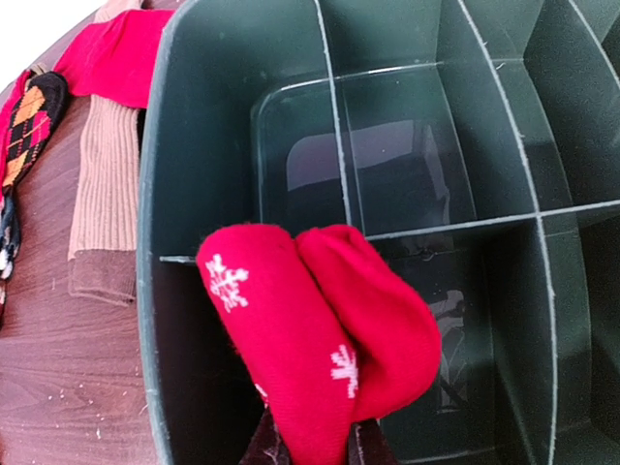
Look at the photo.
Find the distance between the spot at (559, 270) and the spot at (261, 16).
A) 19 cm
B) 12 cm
A
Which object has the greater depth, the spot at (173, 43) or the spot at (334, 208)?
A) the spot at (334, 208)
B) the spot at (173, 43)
A
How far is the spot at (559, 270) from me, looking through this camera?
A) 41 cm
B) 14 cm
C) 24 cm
B
